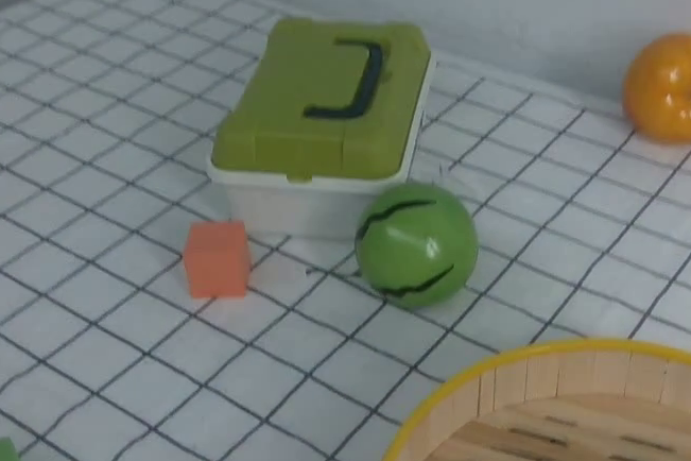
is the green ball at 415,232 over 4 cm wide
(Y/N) Y
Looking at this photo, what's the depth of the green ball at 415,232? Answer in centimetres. roughly 53.4 cm
